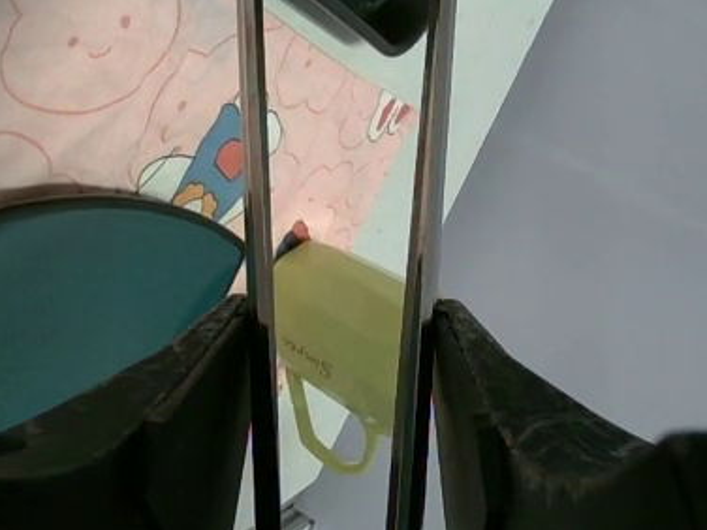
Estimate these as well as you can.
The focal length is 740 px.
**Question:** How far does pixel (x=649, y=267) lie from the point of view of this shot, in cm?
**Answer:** About 74.7 centimeters from the camera.

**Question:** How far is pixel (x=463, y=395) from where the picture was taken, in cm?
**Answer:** That's 9.6 centimeters.

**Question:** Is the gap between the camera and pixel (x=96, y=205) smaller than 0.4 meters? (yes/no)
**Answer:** yes

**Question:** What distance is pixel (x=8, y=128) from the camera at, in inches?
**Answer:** About 8.3 inches.

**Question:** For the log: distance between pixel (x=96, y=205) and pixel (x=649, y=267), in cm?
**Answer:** The distance is about 63.9 centimeters.

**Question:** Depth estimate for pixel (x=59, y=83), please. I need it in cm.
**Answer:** That's 21.9 centimeters.

